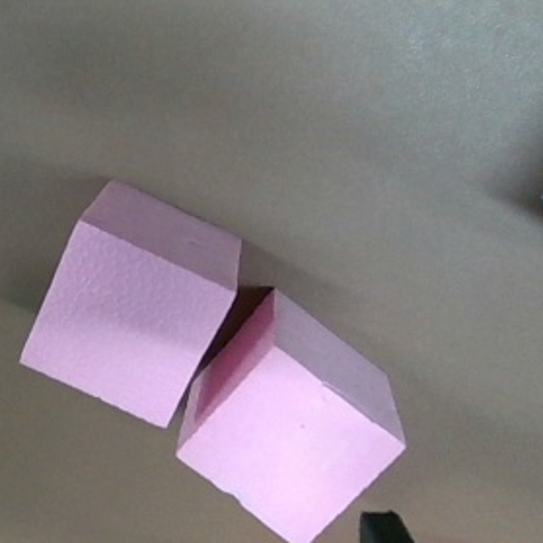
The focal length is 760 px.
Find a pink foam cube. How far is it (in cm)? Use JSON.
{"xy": [143, 287], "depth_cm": 25.7}
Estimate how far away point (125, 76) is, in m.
0.300
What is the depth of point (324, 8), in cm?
28.3
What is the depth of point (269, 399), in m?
0.267
